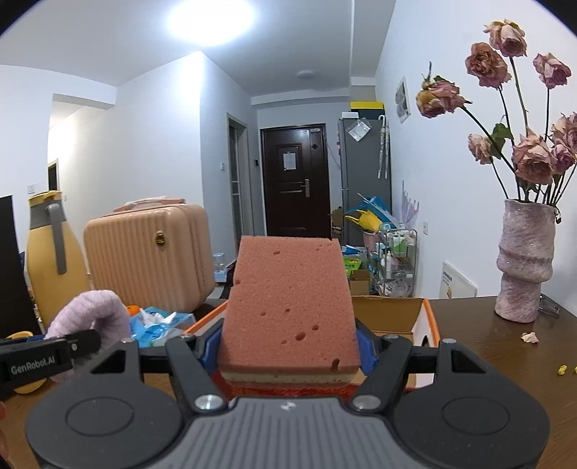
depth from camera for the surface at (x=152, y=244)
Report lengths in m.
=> ~0.48 meters
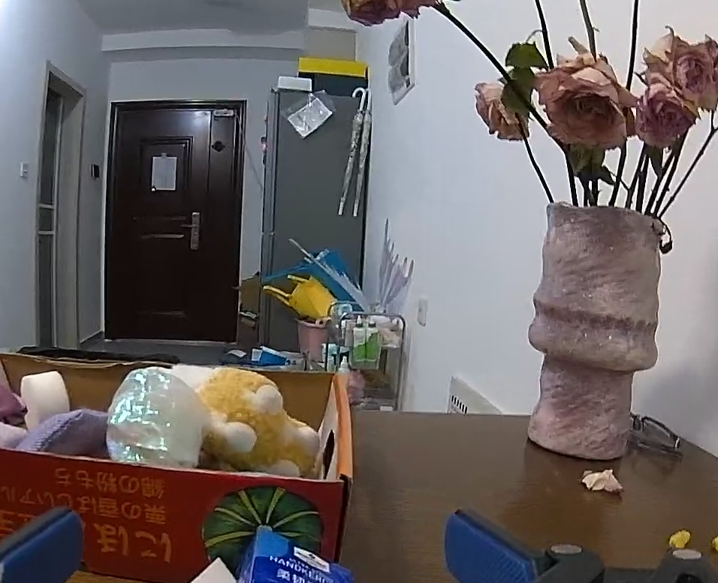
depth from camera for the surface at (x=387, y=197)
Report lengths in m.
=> ~2.59 meters
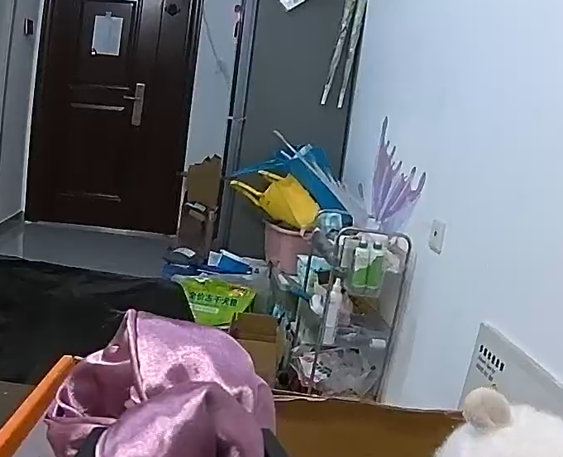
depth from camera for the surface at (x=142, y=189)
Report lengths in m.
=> ~4.60 meters
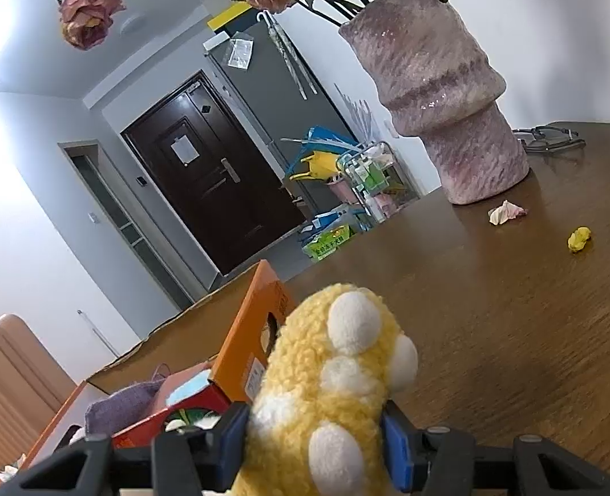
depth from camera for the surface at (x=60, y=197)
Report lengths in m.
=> ~2.82 meters
